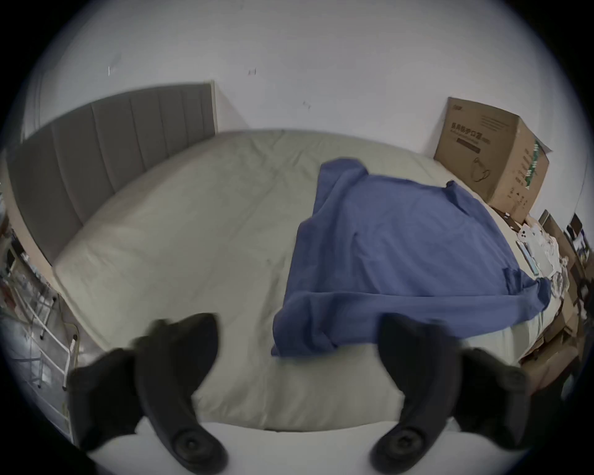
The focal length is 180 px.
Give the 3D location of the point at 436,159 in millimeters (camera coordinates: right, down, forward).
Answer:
(972, -549, 897)

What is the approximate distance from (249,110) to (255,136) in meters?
0.33

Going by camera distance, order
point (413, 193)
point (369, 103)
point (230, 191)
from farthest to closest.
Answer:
point (369, 103) > point (413, 193) > point (230, 191)

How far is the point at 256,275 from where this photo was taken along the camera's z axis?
196 millimetres

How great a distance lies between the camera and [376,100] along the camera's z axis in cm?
77.1

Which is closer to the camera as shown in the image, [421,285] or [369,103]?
[421,285]

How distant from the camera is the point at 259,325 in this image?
153 millimetres

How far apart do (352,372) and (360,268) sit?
0.12 m

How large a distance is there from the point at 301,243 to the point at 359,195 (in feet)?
0.61

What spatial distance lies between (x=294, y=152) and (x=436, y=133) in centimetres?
108.4

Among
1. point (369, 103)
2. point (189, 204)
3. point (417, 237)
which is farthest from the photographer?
point (369, 103)

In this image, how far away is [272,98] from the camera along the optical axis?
83.2cm

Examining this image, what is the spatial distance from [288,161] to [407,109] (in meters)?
0.96

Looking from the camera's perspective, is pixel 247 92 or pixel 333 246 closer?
pixel 333 246

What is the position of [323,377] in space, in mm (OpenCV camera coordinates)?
(22, 119, 119)

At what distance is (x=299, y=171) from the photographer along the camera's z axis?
1.383ft

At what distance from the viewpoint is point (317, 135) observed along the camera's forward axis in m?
0.83

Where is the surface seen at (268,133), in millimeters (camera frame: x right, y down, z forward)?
(-150, -550, 815)

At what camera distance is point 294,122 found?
3.062 feet

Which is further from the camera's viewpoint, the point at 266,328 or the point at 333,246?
the point at 333,246

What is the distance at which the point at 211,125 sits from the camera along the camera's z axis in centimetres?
85.2

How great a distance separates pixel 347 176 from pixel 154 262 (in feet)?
1.31

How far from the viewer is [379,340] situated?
0.08 metres
